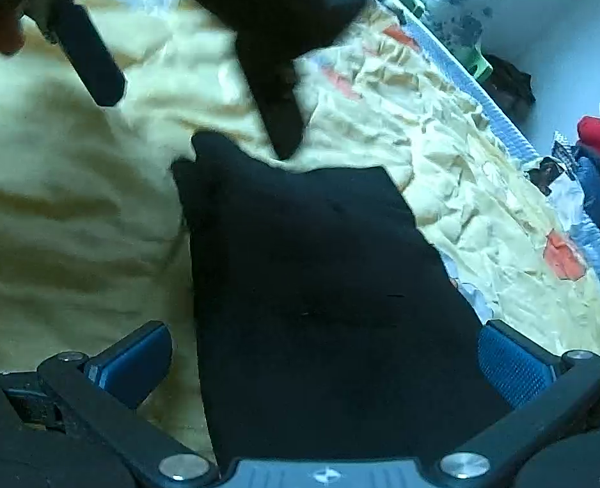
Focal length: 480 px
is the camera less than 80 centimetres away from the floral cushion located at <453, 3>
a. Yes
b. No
b. No

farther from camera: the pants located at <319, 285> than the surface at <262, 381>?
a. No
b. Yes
b. Yes

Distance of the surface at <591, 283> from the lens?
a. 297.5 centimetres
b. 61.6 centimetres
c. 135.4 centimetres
b. 61.6 centimetres

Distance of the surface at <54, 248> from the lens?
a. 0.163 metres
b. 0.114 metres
a. 0.163 metres

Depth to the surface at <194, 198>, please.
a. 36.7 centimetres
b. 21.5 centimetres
b. 21.5 centimetres

